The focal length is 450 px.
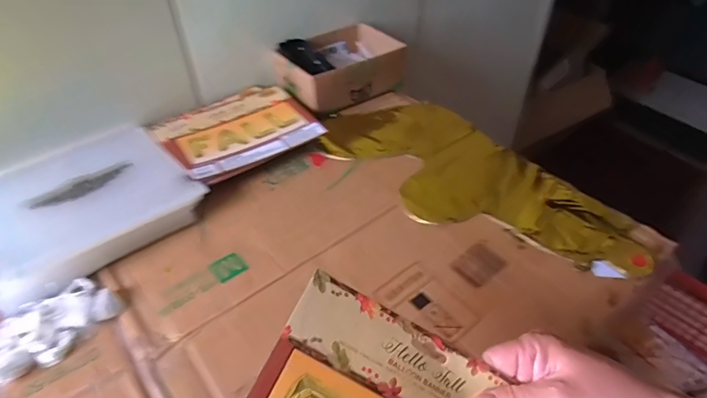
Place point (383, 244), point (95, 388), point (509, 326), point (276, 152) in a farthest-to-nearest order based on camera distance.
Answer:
point (276, 152)
point (383, 244)
point (509, 326)
point (95, 388)

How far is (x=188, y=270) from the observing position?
487 mm

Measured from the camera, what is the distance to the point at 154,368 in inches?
15.96

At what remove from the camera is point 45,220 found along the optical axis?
51.1 cm

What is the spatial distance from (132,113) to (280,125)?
257 millimetres

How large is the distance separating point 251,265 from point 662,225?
7.412ft

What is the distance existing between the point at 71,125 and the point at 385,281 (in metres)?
0.54

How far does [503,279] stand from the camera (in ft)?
1.56

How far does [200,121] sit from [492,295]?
47.2cm

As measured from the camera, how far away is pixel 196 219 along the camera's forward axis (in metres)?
0.54

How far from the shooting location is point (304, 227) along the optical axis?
1.747 ft

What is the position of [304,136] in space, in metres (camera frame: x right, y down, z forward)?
(-0.068, -0.087, 0.619)

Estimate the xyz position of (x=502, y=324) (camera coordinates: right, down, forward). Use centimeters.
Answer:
(14.7, 12.4, 44.0)

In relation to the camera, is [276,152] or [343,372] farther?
[276,152]

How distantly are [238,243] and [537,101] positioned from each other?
180.8 centimetres

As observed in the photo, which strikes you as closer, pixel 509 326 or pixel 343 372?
pixel 343 372

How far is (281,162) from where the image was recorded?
0.62 metres

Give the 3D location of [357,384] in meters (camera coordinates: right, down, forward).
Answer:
(0.003, 0.120, 0.289)

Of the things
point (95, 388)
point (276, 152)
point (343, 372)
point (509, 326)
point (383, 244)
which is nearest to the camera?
point (343, 372)

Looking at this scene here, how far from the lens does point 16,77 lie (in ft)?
2.02

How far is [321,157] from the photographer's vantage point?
62.8cm

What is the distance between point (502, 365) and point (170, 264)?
35.5cm

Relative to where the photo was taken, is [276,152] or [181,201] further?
[276,152]
